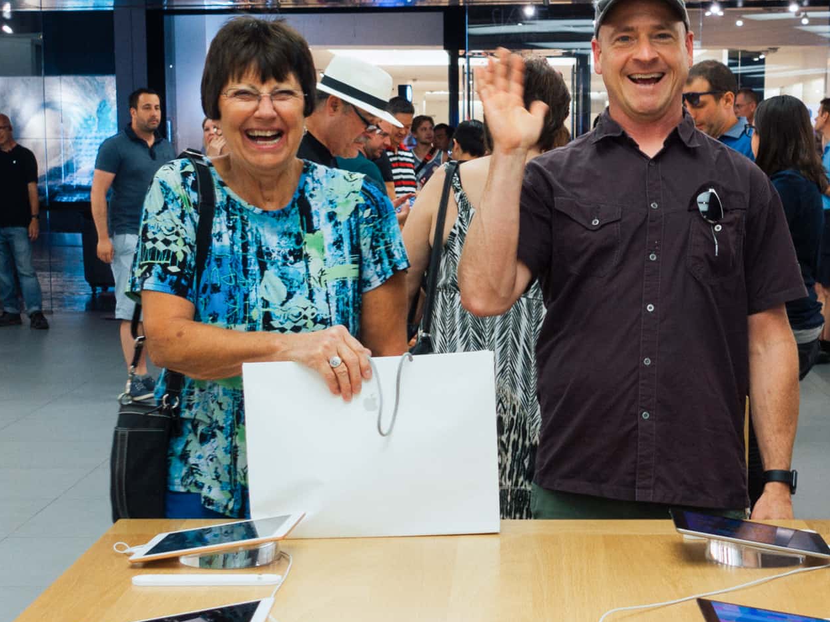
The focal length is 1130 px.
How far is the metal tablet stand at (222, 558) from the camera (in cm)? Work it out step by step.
Opposite edges: (181, 564), (277, 549)
True size ≈ 14.8 cm
Size in pixels = √((277 - 181)² + (564 - 549)²) = 97 px
Depth = focal length × true size / size in pixels = 1130 × 14.8 / 97 = 172.4 cm
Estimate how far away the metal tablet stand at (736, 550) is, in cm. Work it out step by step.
Opposite edges: (685, 542), (803, 562)
True size ≈ 18.7 cm
Size in pixels = √((803 - 685)² + (562 - 542)²) = 120 px
Depth = focal length × true size / size in pixels = 1130 × 18.7 / 120 = 176.1 cm
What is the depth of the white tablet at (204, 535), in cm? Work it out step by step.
Opposite edges: (130, 550), (293, 527)
True size ≈ 25.7 cm
Size in pixels = √((293 - 130)² + (550 - 527)²) = 165 px
Depth = focal length × true size / size in pixels = 1130 × 25.7 / 165 = 176.0 cm
